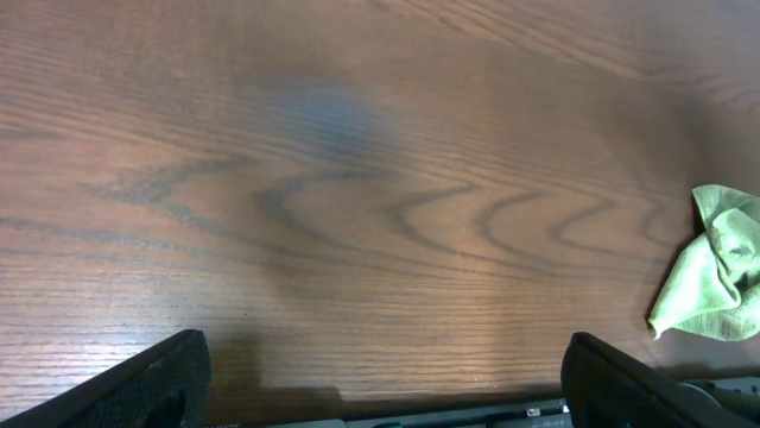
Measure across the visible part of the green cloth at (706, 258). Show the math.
Real size ≈ 20.2 cm
Endpoints: (703, 336), (709, 185)
Size in pixels = sqrt((709 - 703)^2 + (336 - 185)^2) = 151 px
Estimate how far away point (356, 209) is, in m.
0.352
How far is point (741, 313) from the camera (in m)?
0.480
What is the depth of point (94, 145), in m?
0.288
